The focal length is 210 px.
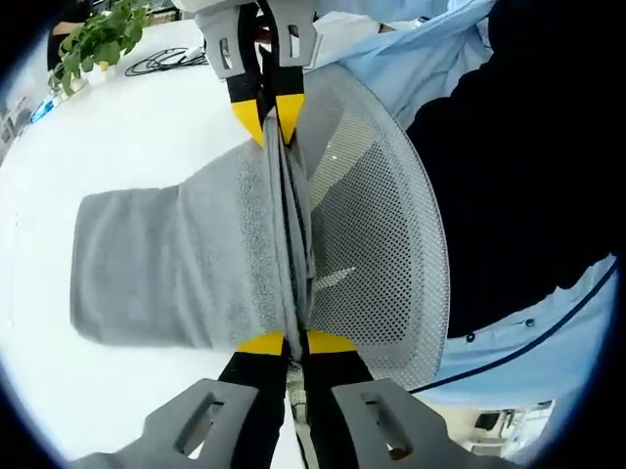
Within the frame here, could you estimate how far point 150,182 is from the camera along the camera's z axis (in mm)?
230

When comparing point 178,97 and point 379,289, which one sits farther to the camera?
point 178,97

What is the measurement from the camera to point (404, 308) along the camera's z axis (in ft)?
0.518

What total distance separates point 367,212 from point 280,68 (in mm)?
161

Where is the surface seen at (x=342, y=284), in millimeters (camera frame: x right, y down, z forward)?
(36, 48, 210)

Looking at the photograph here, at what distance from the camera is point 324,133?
0.256 meters

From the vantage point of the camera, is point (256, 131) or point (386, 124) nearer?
point (256, 131)

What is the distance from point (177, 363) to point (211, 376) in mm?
42

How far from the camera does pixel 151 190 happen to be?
22.1 centimetres

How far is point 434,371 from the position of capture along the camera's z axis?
0.111 metres

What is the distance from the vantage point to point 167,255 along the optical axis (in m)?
0.204

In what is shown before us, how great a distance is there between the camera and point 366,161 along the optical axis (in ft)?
0.728

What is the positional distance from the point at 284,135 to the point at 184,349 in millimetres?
243

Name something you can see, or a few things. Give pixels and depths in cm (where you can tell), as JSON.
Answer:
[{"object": "potted plant", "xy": [93, 39]}, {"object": "white table", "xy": [117, 127]}, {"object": "grey towel", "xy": [176, 259], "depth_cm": 20.4}, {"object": "light blue shirt", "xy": [548, 322]}]

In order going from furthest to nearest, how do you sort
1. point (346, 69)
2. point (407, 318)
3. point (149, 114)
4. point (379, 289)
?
point (149, 114)
point (346, 69)
point (379, 289)
point (407, 318)

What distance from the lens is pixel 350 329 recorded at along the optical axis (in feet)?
0.612

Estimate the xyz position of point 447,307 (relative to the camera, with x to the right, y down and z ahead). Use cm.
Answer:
(11.0, 5.4, 13.0)

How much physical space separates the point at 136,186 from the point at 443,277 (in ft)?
1.261
